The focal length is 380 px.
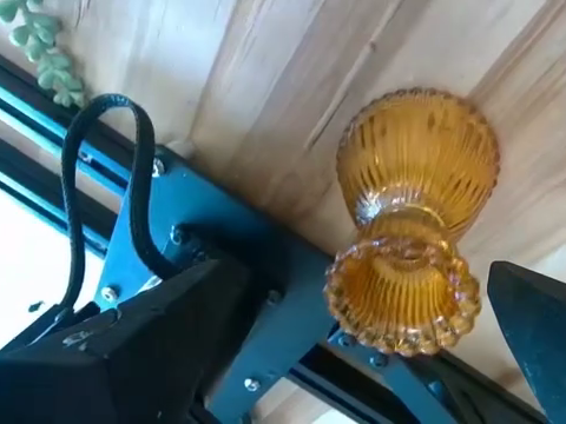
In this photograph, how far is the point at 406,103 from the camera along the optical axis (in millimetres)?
151

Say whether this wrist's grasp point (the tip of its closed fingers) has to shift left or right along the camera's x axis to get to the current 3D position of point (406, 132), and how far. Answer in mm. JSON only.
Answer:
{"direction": "right", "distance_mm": 26}

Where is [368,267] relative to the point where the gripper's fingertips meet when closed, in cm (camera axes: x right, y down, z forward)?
(0.4, -0.4, 0.1)

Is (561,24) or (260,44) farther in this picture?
(260,44)

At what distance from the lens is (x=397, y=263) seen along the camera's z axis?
0.356 feet

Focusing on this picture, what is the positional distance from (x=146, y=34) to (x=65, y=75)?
0.161 ft

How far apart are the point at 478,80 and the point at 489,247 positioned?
0.080m

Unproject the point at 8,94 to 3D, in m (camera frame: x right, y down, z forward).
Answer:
(-0.135, -0.058, 0.202)

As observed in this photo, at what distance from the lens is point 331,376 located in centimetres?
22.7

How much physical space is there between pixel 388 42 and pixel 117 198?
0.529ft

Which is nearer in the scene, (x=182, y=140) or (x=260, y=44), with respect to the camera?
(x=260, y=44)

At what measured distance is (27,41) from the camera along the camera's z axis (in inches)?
7.50

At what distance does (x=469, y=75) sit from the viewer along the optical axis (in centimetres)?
14.6

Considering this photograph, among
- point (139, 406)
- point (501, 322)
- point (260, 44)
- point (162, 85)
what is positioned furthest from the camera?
point (162, 85)

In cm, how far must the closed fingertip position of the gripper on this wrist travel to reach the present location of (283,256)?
8.3

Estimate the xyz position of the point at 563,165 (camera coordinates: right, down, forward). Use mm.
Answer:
(118, -20, 149)

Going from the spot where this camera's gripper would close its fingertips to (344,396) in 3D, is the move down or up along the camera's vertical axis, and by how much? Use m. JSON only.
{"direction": "down", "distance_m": 0.091}

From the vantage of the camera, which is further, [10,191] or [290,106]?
[10,191]

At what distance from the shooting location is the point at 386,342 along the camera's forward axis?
0.345 ft

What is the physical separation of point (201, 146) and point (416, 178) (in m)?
0.118

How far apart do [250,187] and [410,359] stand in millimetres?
125

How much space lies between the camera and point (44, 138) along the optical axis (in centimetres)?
20.8

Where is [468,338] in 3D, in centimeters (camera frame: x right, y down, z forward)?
(10.5, 7.2, 20.5)

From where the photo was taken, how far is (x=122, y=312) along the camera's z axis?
0.075m

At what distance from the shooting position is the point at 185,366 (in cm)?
8.7

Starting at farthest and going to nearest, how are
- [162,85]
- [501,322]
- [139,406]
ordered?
1. [162,85]
2. [501,322]
3. [139,406]

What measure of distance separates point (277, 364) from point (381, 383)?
6.6 centimetres
